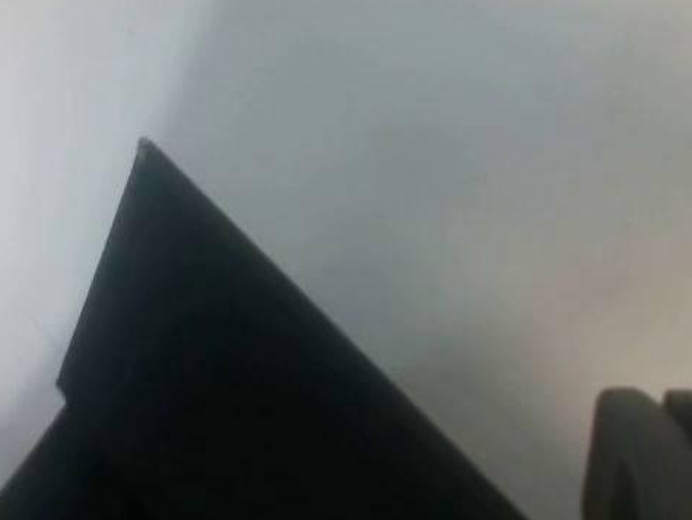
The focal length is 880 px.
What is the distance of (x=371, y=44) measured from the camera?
230mm

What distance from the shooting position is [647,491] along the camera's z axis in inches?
3.58

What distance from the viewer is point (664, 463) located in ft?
0.314

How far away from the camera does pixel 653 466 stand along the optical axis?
96 millimetres

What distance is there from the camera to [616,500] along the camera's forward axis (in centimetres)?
10.4

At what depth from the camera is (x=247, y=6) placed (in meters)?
0.249

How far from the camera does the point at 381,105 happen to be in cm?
22.7
